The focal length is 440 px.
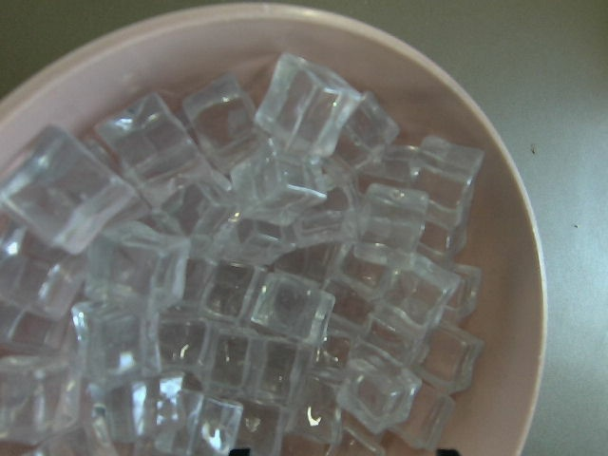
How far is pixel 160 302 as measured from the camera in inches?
5.53

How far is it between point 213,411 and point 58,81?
12.1 cm

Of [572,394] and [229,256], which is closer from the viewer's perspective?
[229,256]

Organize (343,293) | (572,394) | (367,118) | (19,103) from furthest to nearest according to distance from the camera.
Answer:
(572,394) > (343,293) > (367,118) > (19,103)

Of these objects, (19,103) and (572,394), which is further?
(572,394)

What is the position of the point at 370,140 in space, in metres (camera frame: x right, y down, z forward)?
(0.023, -0.031, 0.155)

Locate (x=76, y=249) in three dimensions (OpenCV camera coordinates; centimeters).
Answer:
(-6.0, 0.6, 11.5)

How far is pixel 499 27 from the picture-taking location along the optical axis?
286 millimetres

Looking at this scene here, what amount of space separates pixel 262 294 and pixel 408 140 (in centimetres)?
7.8

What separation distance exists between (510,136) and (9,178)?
0.289 m

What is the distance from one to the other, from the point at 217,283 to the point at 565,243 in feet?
0.945

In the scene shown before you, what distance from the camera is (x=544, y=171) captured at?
0.316 metres

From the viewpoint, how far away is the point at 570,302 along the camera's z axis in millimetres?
339

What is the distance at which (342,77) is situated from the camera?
0.145 metres

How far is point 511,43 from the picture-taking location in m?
0.292

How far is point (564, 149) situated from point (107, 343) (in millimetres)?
330

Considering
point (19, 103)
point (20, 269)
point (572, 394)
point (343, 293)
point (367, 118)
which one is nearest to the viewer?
point (19, 103)

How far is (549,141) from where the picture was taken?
12.46 inches

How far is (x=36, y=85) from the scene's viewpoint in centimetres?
8.8

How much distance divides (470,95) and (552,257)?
0.140 m

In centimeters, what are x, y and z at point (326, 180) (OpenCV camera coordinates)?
(0.8, -1.6, 15.7)

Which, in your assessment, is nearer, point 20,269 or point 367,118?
point 20,269

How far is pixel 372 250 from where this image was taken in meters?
0.164
